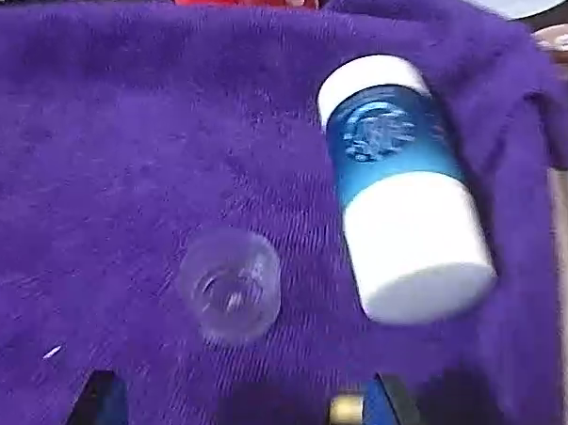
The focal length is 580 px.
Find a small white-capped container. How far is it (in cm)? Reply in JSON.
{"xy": [413, 233], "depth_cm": 13.7}
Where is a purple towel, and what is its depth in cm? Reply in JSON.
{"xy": [73, 145], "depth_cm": 20.6}
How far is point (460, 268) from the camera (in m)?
0.134
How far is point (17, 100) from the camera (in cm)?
22.0
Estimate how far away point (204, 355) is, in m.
0.160
